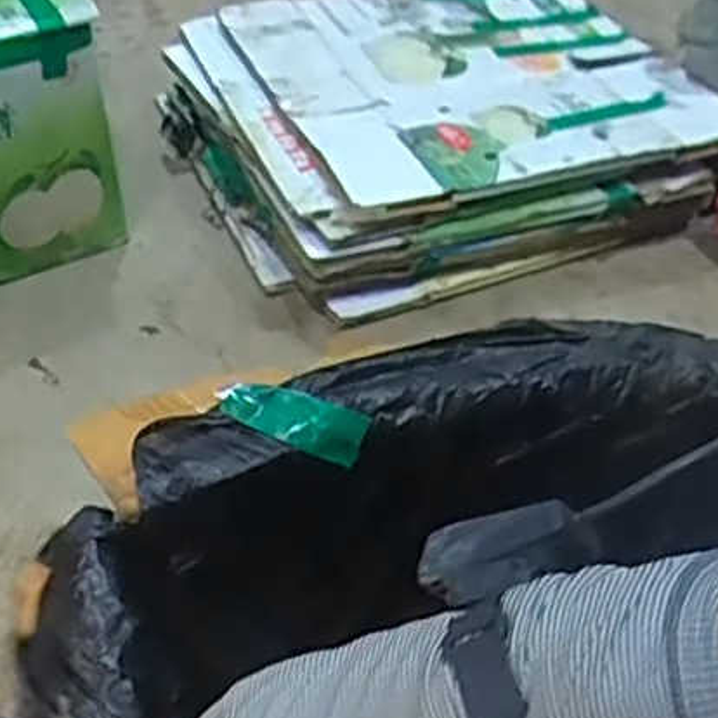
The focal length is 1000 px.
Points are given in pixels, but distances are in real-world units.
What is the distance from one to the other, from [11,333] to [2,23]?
0.413 m

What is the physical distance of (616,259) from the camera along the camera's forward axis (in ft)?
5.372

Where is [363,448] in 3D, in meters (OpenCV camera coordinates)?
(0.002, 0.057, 0.638)

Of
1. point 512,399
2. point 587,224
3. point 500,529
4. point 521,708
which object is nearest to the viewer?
point 521,708

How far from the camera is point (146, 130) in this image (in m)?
2.165

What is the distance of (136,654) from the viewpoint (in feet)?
1.767

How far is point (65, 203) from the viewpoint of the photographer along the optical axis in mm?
1479

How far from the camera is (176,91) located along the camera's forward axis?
1.818 m

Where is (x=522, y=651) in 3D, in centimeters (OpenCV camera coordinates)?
(5.8, 10.3, 35.1)

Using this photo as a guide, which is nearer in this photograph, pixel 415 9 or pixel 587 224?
pixel 587 224

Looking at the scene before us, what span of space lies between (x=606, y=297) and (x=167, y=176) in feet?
2.524

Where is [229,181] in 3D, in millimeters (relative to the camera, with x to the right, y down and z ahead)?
(-212, -287, 1648)

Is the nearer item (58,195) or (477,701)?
(477,701)

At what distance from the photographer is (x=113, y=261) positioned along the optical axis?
5.167 ft

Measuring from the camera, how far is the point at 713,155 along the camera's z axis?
165.1 cm

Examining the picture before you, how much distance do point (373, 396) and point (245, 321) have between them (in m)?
0.833

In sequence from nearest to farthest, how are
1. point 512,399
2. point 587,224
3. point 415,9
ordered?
point 512,399 < point 587,224 < point 415,9

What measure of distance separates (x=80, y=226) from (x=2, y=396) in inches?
13.19

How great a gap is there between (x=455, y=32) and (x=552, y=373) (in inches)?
49.90

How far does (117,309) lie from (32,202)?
0.639 ft

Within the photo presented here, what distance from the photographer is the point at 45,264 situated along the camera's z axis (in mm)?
1526

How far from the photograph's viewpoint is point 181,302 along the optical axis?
1487 mm

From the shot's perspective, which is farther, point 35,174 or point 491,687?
point 35,174
